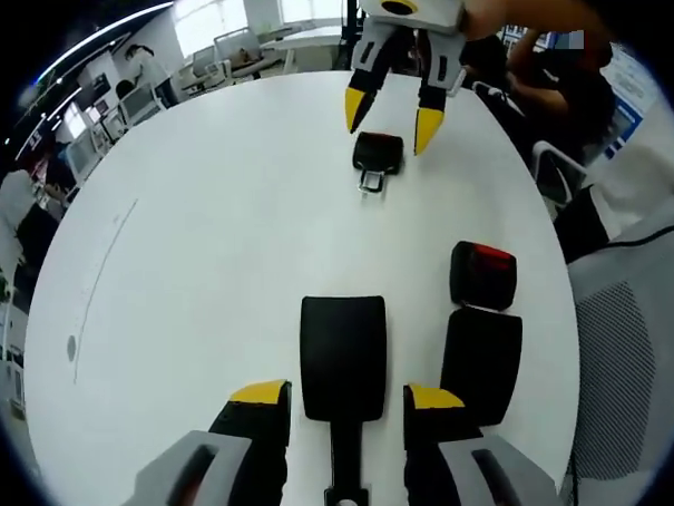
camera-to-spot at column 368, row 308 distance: 13.2cm
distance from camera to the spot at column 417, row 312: 15.9cm
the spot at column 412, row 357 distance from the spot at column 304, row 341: 7.5cm
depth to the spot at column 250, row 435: 5.7cm
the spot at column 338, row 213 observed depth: 21.0cm
